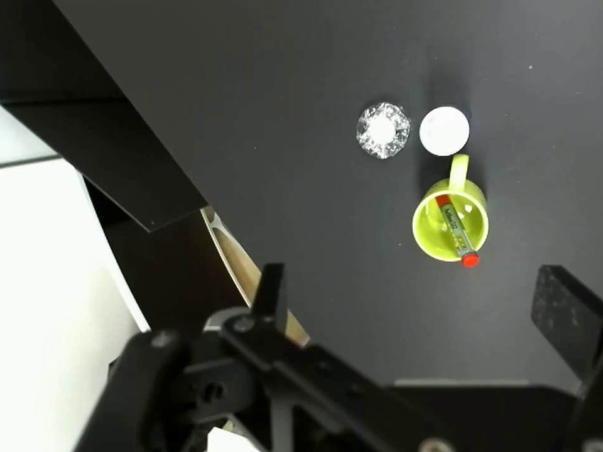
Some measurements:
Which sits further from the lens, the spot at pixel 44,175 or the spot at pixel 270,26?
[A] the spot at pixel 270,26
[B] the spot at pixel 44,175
B
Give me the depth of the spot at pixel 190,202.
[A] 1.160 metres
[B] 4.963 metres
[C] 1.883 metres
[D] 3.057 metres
A
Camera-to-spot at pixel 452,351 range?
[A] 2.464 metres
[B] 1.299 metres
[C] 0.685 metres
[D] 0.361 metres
C
